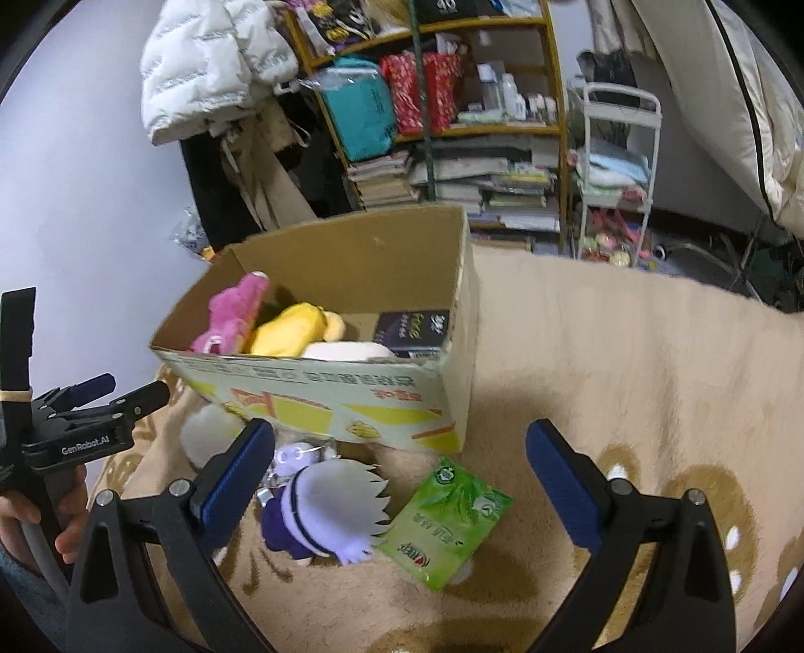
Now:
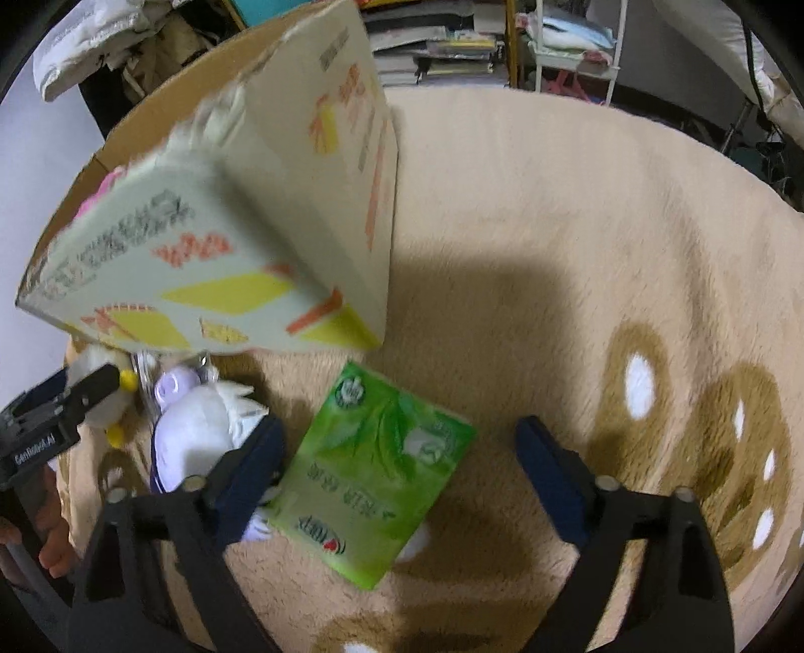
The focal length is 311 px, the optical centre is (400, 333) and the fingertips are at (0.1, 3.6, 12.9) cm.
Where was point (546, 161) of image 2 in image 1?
[576, 332]
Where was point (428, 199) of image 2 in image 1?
[496, 353]
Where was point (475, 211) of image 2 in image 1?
[525, 368]
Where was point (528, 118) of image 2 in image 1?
[568, 291]
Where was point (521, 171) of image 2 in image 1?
[558, 339]
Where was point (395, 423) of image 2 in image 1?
[469, 492]
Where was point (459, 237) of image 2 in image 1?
[513, 386]
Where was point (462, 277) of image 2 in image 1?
[512, 412]
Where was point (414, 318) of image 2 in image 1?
[481, 434]
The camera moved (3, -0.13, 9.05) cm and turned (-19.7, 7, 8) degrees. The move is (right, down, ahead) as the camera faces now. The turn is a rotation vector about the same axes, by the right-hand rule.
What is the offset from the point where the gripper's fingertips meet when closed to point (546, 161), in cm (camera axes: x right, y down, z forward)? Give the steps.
In image 1: (576, 332)
Lens distortion: too large to triangulate
Depth ≈ 15.3 cm
Right of the camera ≈ 8.9 cm
Down from the camera ≈ -10.5 cm
From the fingertips = (right, down, depth) − fingertips = (8.9, -10.5, 15.3) − (0.1, 3.6, 12.9) = (8.8, -14.1, 2.4) cm
If I closed now, would that point be between the fingertips? no
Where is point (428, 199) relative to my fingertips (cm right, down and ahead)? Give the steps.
In image 1: (496, 353)
Lens distortion: too large to triangulate
Depth ≈ 16.0 cm
Right of the camera ≈ 1.5 cm
Down from the camera ≈ -7.4 cm
From the fingertips = (right, down, depth) − fingertips = (1.5, -7.4, 16.0) − (0.1, 3.6, 12.9) = (1.4, -11.0, 3.1) cm
If I closed now, would that point be between the fingertips? no
